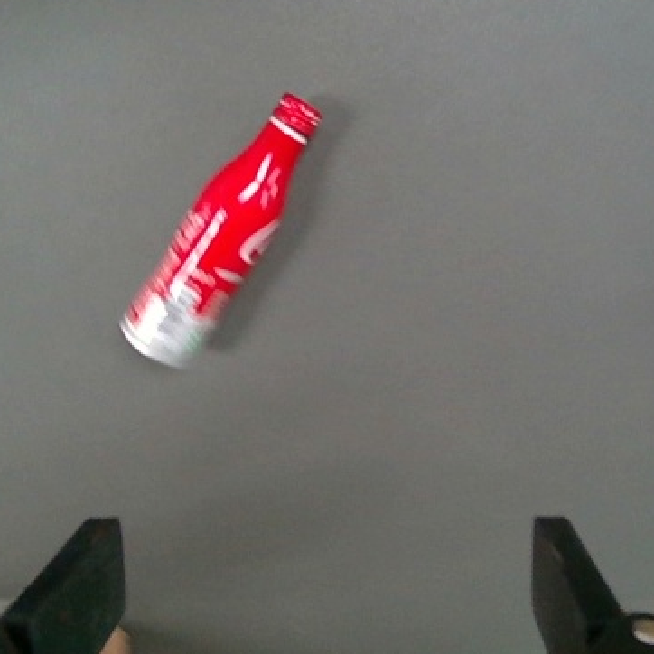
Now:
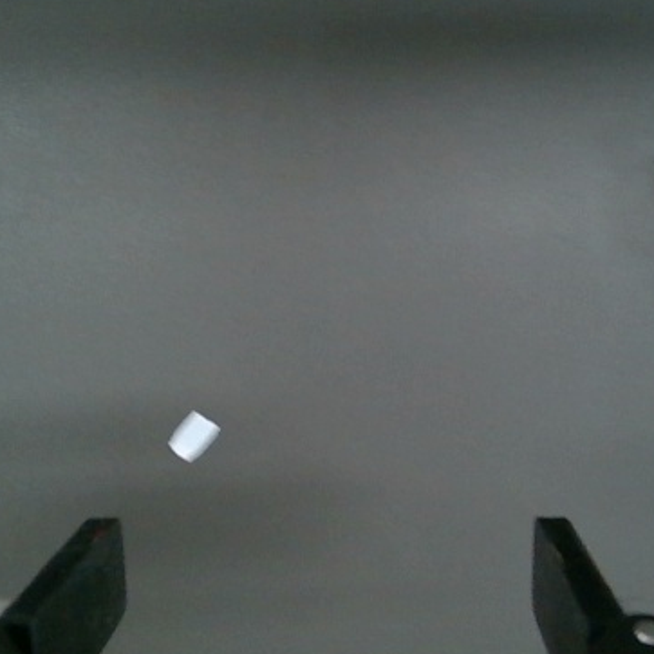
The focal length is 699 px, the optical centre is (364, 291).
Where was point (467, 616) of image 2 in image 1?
[521, 320]
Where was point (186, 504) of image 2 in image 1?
[239, 296]
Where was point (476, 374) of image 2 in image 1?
[463, 93]
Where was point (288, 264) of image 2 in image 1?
[256, 43]
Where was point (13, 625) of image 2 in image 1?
on the gripper
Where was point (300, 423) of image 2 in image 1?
[316, 191]
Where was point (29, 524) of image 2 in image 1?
[109, 356]
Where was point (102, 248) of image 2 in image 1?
[81, 84]
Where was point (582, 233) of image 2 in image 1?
out of view
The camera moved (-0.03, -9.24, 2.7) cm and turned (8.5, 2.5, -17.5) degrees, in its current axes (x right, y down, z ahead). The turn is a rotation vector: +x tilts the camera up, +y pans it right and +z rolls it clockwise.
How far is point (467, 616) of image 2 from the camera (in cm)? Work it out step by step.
Same point in image 1: (521, 320)
Lens distortion: small
Without the rotation = (521, 320) rotated by (-8.5, -2.5, 17.5) degrees = (461, 465)
Parallax in y = 465 − 616 = -151 px
Pixels from centre = 465 − 291 = 174 px
Depth = (focal length × move down − pixels from centre × move ahead) / parallax = (699 × (-9.24) − 174 × 2.7) / (-151) = (-6458.76 − 469.8) / (-151) = -6928.56 / (-151) = 45.9 cm
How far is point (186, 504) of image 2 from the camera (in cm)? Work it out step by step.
Same point in image 1: (239, 296)
Lens distortion: small
Without the rotation = (239, 296) rotated by (-8.5, -2.5, 17.5) degrees = (195, 356)
Parallax in y = 356 − 504 = -148 px
Pixels from centre = 356 − 291 = 65 px
Depth = (focal length × move down − pixels from centre × move ahead) / parallax = (699 × (-9.24) − 65 × 2.7) / (-148) = (-6458.76 − 175.5) / (-148) = -6634.26 / (-148) = 44.8 cm
